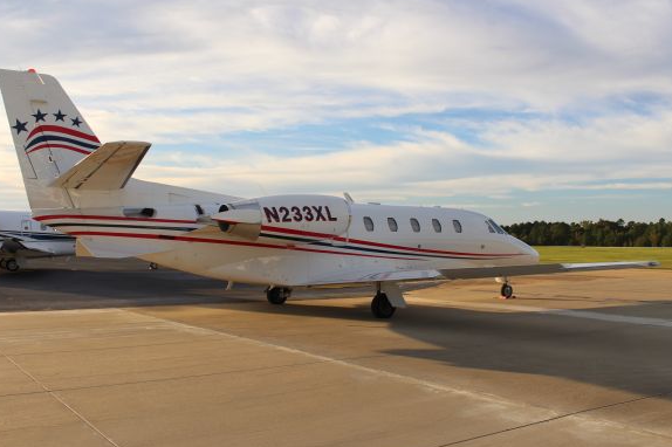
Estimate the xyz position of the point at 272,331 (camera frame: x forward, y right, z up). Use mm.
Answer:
(12347, -1218, -2065)

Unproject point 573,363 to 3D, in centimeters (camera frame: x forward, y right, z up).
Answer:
(961, 349, -206)

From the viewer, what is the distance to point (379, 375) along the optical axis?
27.8 ft

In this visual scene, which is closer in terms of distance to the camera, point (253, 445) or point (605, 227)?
point (253, 445)

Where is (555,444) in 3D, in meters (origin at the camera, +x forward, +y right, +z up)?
(5.68, 1.91, -1.92)

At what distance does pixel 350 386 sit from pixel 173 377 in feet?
7.45

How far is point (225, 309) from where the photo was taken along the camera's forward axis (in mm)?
16257

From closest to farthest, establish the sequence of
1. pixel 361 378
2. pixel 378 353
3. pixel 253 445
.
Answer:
1. pixel 253 445
2. pixel 361 378
3. pixel 378 353

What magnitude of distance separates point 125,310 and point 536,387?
11.0 meters

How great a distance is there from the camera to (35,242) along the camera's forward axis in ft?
94.5

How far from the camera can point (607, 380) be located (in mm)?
8392

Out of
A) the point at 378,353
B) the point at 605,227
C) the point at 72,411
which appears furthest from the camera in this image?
the point at 605,227

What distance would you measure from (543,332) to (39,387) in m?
9.30

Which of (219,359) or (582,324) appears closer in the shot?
(219,359)

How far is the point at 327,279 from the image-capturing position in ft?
49.3

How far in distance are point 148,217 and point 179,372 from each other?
6.04 m

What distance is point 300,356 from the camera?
9718 millimetres

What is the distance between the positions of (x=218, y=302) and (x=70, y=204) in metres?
5.76

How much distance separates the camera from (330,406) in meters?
6.84

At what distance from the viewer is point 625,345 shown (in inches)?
450

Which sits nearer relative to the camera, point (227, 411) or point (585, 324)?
point (227, 411)

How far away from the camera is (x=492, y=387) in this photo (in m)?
7.80

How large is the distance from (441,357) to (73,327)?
24.3ft
